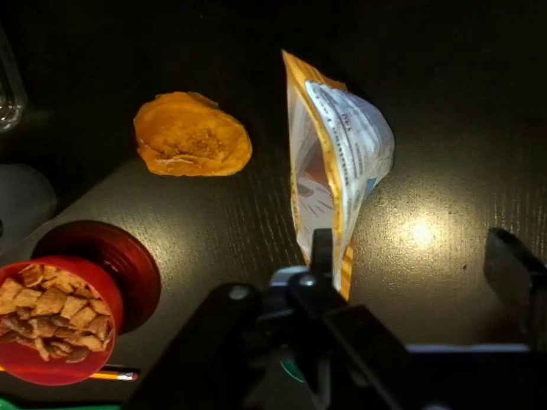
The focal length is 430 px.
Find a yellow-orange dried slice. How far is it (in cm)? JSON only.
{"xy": [193, 139], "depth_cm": 37.6}
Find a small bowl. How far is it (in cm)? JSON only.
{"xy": [51, 373], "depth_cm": 39.6}
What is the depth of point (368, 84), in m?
0.37
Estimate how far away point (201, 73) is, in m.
0.36
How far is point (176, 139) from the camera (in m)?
0.38
